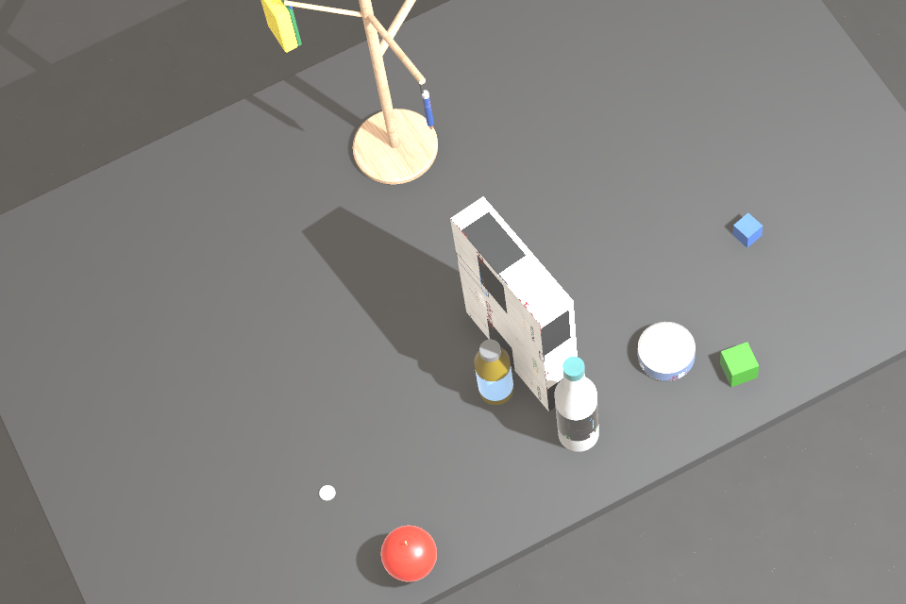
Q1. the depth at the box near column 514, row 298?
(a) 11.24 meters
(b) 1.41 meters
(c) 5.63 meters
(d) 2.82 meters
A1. d

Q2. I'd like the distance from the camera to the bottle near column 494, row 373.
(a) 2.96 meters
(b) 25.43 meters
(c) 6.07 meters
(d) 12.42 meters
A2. a

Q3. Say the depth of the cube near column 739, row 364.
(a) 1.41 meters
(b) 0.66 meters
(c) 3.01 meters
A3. c

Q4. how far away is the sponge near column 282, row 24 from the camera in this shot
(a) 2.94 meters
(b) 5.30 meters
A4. a

